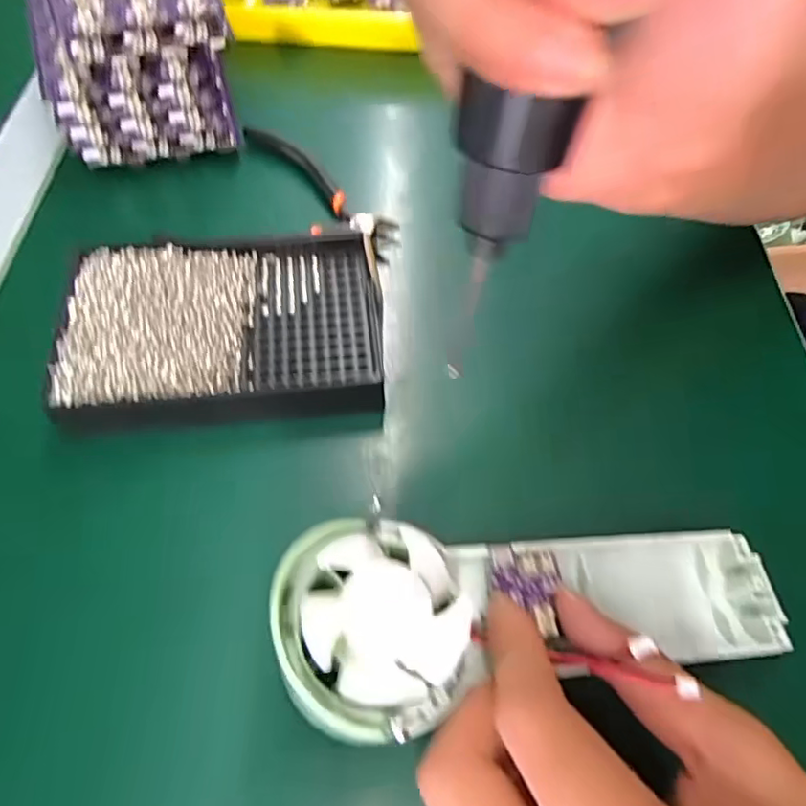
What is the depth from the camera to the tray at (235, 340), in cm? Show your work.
Opposite edges: (53, 342), (381, 321)
True size across the view ~ 14.8 cm
Size in the image = sqrt((381 - 53)**2 + (342 - 321)**2) = 329 px
Focal length ~ 590 px
Depth = focal length * true size / size in the image = 590 * 14.8 / 329 = 26.5 cm
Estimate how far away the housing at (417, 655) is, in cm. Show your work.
Opposite edges: (268, 628), (785, 628)
True size across the view ~ 17.4 cm
Size in the image = 785 - 268 = 517 px
Depth = focal length * true size / size in the image = 590 * 17.4 / 517 = 19.9 cm
